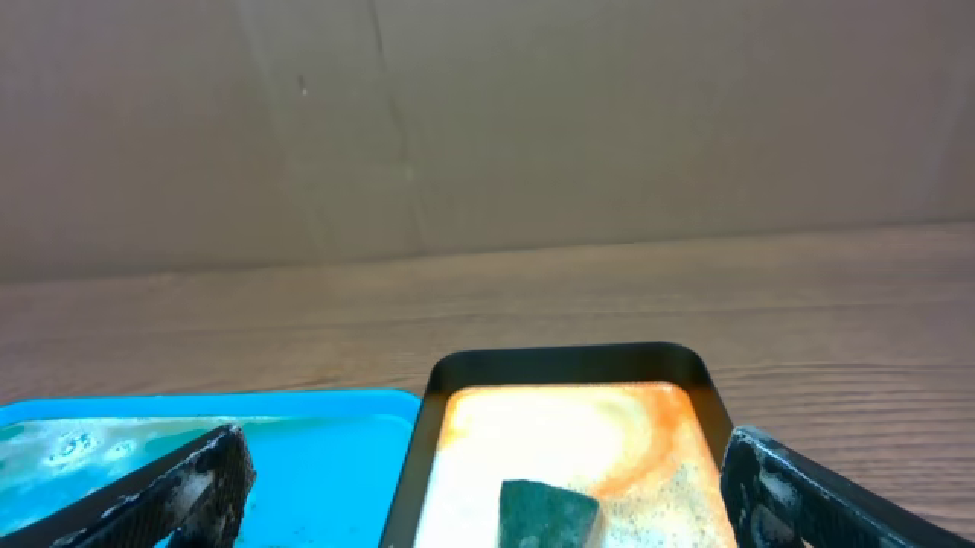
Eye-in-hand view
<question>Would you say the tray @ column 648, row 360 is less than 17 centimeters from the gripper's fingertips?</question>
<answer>no</answer>
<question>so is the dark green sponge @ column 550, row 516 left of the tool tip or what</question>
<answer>no</answer>
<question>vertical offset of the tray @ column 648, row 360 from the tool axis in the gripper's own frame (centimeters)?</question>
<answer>13.5 centimeters down.</answer>
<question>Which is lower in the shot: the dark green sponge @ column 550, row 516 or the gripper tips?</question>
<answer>The dark green sponge @ column 550, row 516.</answer>
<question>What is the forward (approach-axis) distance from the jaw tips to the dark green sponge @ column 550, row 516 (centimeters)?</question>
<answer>Approximately 10.3 centimeters.</answer>
